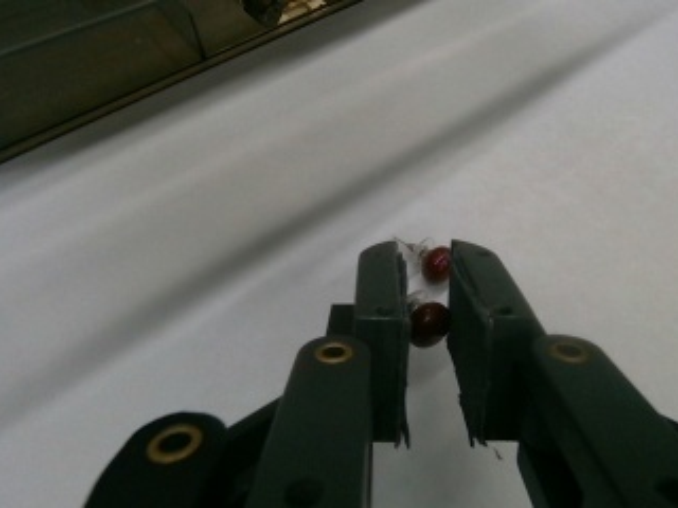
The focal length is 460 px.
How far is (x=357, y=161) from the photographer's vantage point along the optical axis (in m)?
0.152

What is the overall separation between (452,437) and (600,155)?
11.1 cm

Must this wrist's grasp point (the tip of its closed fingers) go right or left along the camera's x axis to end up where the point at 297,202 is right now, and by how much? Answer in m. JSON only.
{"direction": "left", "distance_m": 0.032}

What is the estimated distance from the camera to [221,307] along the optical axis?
0.128 m

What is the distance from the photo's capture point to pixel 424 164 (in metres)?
0.152

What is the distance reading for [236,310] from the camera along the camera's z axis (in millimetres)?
128

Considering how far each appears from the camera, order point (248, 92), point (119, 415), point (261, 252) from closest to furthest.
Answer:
point (119, 415) → point (261, 252) → point (248, 92)

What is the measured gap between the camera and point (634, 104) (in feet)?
0.541

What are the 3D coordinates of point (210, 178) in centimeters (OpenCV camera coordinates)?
(-4.0, -2.4, 14.9)

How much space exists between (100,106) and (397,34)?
4.42 inches

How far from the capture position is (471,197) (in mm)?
145

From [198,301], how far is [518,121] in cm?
12.4

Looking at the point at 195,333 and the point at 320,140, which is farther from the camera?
the point at 320,140

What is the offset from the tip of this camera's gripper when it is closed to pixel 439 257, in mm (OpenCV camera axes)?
(5, -6, 1)

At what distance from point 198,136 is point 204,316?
0.212 ft

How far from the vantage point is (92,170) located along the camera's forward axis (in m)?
0.150

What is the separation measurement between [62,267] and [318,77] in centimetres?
10.5

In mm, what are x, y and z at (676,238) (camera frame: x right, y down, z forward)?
(108, -5, 138)

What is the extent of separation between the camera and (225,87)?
0.168 meters

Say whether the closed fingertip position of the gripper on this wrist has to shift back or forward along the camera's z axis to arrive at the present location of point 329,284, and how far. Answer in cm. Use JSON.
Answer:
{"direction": "forward", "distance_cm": 2.0}

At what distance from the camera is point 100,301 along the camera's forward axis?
129 mm

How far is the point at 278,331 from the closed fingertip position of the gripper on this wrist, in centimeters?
4.1

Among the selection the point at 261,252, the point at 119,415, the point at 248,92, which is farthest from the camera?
the point at 248,92

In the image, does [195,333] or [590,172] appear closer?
[195,333]

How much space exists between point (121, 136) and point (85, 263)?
47 millimetres

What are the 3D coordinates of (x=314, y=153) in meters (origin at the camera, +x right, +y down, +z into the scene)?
(-0.008, -0.033, 0.154)

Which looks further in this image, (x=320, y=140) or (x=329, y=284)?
(x=320, y=140)
